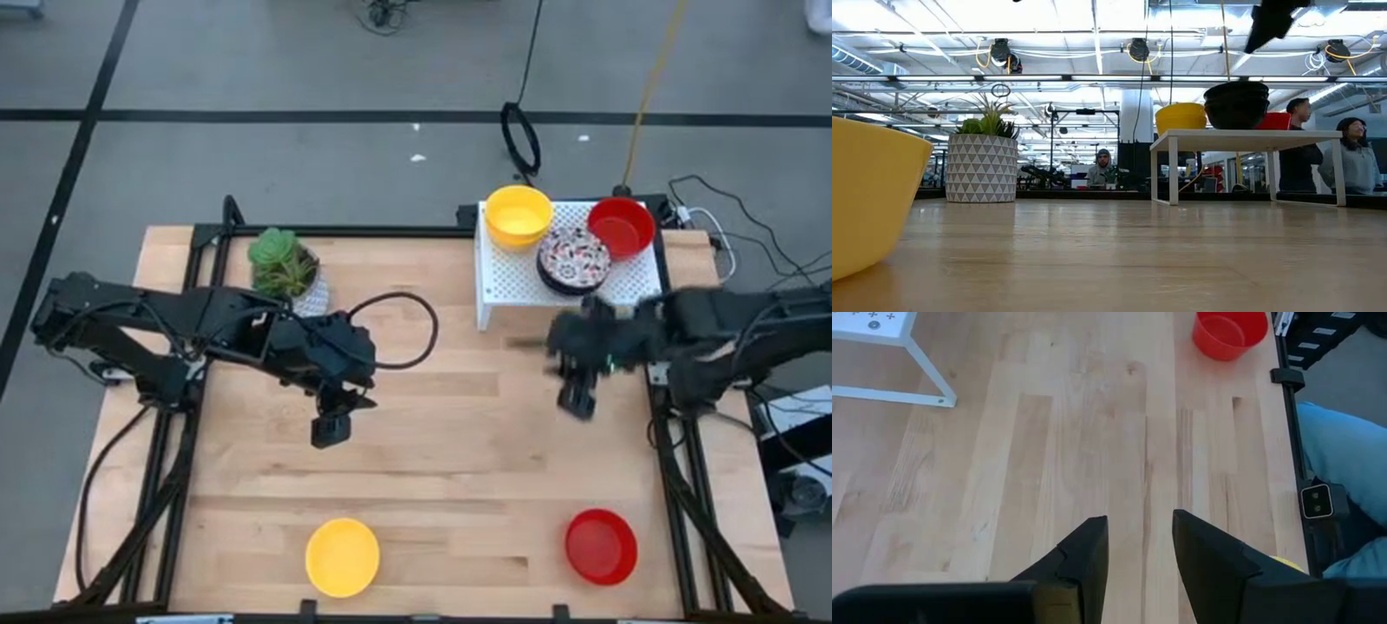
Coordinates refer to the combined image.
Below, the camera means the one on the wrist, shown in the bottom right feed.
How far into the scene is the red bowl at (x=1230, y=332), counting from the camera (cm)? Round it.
49 centimetres
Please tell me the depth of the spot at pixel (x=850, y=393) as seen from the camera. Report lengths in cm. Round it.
38 centimetres
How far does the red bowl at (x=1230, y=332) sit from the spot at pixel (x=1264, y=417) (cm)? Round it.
17 centimetres
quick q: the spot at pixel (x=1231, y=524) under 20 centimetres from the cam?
no
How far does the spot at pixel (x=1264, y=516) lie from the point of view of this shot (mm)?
394 millimetres
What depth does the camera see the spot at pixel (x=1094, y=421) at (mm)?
409 millimetres
